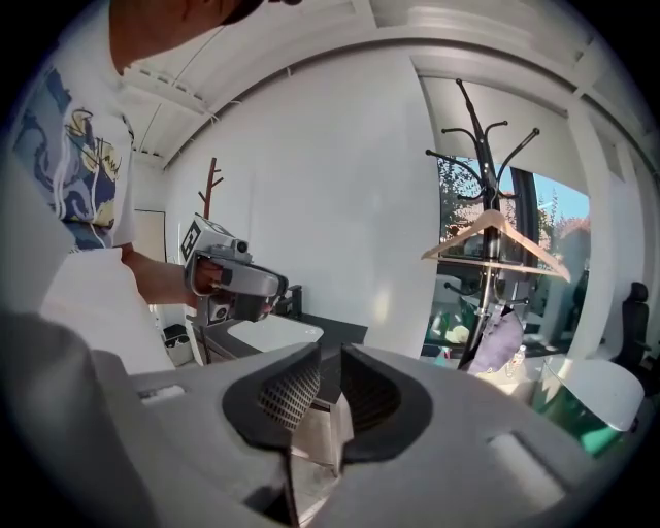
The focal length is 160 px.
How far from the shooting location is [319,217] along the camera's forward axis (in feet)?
2.65

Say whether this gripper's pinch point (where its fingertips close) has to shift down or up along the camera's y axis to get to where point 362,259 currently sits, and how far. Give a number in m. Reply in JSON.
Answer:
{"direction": "up", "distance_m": 0.081}

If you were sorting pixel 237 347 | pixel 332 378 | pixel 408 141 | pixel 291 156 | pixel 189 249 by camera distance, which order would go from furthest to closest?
pixel 291 156
pixel 408 141
pixel 237 347
pixel 332 378
pixel 189 249

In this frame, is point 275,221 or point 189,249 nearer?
point 189,249

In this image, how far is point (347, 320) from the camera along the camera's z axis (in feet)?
2.62

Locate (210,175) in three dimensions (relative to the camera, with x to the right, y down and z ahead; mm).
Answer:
(-751, -562, 757)

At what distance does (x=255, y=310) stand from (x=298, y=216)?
73.6 cm

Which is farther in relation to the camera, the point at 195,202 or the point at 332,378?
the point at 195,202

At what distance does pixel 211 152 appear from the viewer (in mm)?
1230

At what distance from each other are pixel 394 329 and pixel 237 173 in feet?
5.01

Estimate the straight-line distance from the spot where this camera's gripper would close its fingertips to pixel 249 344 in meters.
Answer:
0.61

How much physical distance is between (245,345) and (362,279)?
1.952 ft

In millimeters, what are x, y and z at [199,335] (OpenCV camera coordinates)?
(-624, 336, 576)

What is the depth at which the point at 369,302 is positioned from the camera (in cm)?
74.7

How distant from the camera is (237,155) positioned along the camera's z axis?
1035mm

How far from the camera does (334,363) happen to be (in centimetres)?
48.3

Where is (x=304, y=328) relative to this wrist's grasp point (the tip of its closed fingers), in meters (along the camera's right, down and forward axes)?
(-0.119, 0.256, 0.617)

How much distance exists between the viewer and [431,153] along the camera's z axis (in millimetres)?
396

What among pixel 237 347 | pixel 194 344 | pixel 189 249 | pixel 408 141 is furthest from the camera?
pixel 194 344

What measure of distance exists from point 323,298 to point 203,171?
1.91 metres

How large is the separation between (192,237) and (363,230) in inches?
26.30

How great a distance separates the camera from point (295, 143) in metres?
0.82

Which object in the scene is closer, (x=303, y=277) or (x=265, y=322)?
(x=265, y=322)

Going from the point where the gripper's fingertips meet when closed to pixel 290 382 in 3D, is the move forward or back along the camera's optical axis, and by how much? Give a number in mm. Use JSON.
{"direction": "back", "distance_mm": 31}

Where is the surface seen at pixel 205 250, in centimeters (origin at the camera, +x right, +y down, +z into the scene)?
(-16.8, -2.0, 17.7)

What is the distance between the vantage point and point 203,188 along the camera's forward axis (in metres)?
1.30

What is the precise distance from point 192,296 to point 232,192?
3.990 feet
